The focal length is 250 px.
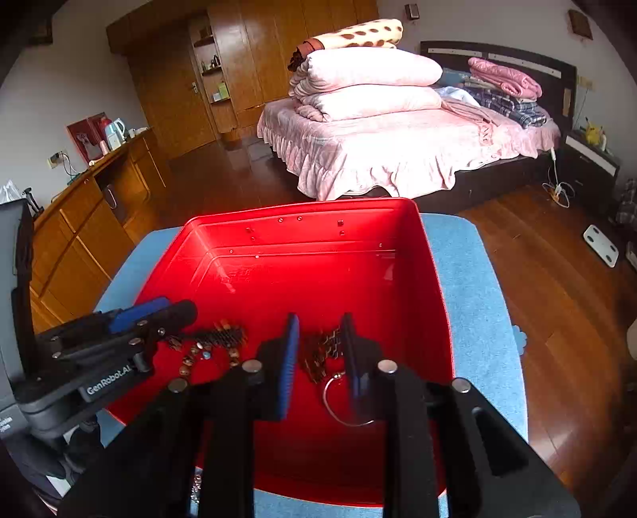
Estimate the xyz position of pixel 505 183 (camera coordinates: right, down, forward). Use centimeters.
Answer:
(105.4, -44.4, 104.5)

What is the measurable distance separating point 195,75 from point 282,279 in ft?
12.62

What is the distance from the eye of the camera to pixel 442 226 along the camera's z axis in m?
0.28

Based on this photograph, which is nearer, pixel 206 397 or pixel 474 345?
pixel 206 397

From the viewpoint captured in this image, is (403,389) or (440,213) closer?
(403,389)

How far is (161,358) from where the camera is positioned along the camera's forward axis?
0.643 ft

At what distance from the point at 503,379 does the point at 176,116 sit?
13.540 ft

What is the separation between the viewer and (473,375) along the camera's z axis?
15.2cm

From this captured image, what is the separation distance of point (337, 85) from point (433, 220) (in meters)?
0.80

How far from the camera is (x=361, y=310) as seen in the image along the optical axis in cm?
21.7

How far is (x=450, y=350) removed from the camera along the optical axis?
10.8cm

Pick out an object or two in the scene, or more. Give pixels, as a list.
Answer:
- thin silver ring (338,402)

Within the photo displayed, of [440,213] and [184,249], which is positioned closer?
[184,249]

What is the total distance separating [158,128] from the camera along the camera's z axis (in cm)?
272.1

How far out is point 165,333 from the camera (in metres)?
0.13

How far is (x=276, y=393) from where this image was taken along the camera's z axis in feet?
0.23

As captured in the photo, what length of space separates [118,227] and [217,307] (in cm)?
129.9

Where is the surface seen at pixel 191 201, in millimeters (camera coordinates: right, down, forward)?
(-1063, -495, 1794)
